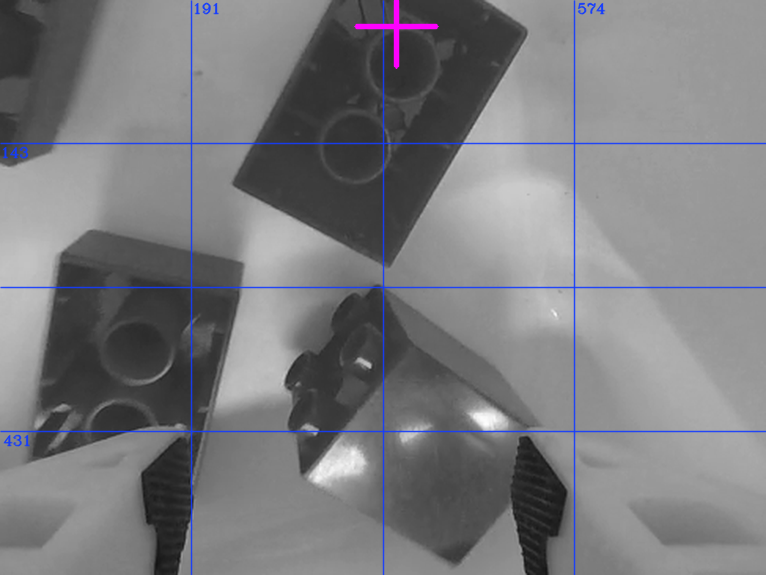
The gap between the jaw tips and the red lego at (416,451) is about 2 cm.
